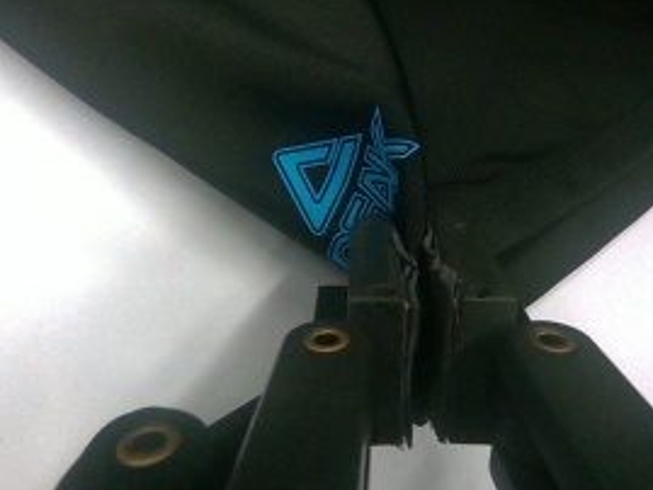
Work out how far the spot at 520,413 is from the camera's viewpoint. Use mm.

It's about 65 mm away.

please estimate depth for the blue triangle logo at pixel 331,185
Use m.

It's 0.107 m away.

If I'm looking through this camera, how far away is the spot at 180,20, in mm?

117 mm or so.

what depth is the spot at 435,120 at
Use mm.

That's 128 mm.

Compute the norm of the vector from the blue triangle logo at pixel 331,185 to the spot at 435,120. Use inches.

The distance is about 1.5 in.

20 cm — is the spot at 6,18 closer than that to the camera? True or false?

True

